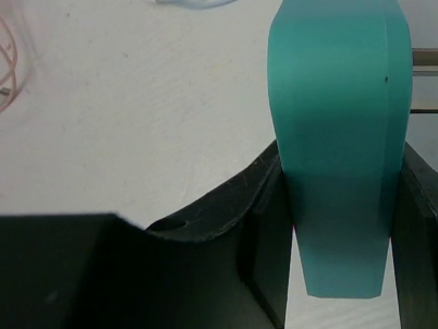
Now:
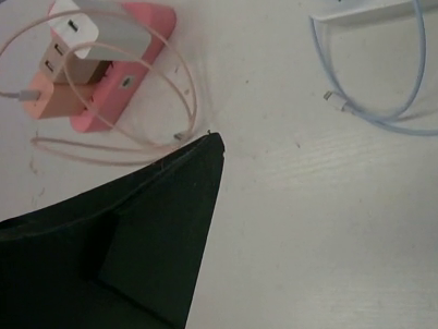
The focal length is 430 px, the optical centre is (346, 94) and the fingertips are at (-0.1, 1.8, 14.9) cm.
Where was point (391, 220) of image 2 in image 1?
[220, 90]
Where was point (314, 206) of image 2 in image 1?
[150, 107]
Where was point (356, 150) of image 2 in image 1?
[178, 37]
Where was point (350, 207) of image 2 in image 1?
[182, 94]
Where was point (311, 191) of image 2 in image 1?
[144, 94]
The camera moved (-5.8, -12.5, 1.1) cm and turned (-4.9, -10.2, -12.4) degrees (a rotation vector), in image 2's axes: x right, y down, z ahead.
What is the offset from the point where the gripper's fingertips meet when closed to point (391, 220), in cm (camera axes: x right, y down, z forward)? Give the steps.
In image 1: (220, 90)
Lens distortion: small
With the camera's turn undone = (220, 90) rotated by (4.9, 10.2, 12.4) degrees = (306, 36)
Disparity in y = 36 - 220 = -184 px
Pixels from centre = 36 - 94 = -58 px
Depth = (focal length * move down - pixels from centre * move ahead) / disparity = (430 * (-12.5) - (-58) * 1.1) / (-184) = (-5375 - (-63.8)) / (-184) = -5311.2 / (-184) = 28.9 cm
Right of the camera = (x - centre x) * depth / focal length = (391 - 346) * 28.9 / 430 = 3.0 cm
Down from the camera = (y - centre y) * depth / focal length = (220 - 94) * 28.9 / 430 = 8.5 cm
Offset = (right, down, depth) - fingertips = (3.0, 8.5, 28.9) - (-0.1, 1.8, 14.9) = (3.1, 6.7, 14.0) cm
Between the fingers? no
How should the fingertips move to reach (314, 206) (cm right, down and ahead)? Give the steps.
In image 1: (150, 107)
Lens distortion: small
With the camera's turn undone = (150, 107) rotated by (4.9, 10.2, 12.4) degrees = (241, 39)
Disparity in y = 39 - 206 = -167 px
Pixels from centre = 39 - 94 = -55 px
Depth = (focal length * move down - pixels from centre * move ahead) / disparity = (430 * (-12.5) - (-55) * 1.1) / (-167) = (-5375 - (-60.5)) / (-167) = -5314.5 / (-167) = 31.8 cm
Right of the camera = (x - centre x) * depth / focal length = (314 - 346) * 31.8 / 430 = -2.4 cm
Down from the camera = (y - centre y) * depth / focal length = (206 - 94) * 31.8 / 430 = 8.3 cm
Offset = (right, down, depth) - fingertips = (-2.4, 8.3, 31.8) - (-0.1, 1.8, 14.9) = (-2.3, 6.5, 16.9) cm
Between the fingers? no
